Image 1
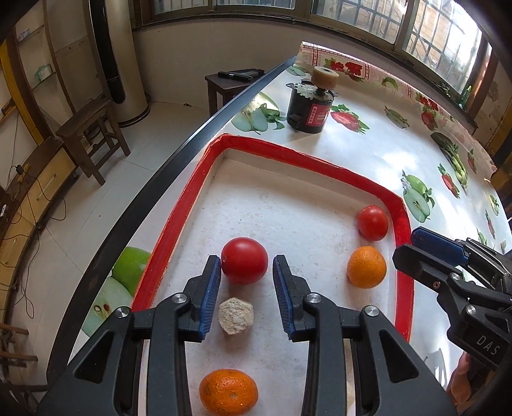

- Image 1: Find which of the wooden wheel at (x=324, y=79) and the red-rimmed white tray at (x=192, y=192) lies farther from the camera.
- the wooden wheel
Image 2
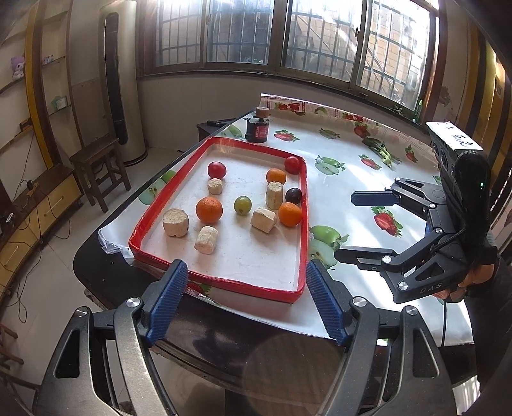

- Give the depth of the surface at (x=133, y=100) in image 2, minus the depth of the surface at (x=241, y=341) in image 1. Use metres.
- 1.36 meters
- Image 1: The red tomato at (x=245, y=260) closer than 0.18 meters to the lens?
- yes
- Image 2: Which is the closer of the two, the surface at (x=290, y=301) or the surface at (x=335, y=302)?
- the surface at (x=335, y=302)
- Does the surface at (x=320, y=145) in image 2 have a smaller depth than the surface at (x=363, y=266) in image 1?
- no
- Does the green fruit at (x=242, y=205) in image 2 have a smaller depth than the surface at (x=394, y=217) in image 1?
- no
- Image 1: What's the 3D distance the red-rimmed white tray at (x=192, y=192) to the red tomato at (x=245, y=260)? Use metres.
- ~0.07 meters
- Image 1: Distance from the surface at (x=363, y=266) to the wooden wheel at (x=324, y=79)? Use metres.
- ~0.21 meters
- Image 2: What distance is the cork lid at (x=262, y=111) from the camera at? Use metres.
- ~0.45 meters
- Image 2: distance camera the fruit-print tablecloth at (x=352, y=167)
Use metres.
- ~0.46 meters
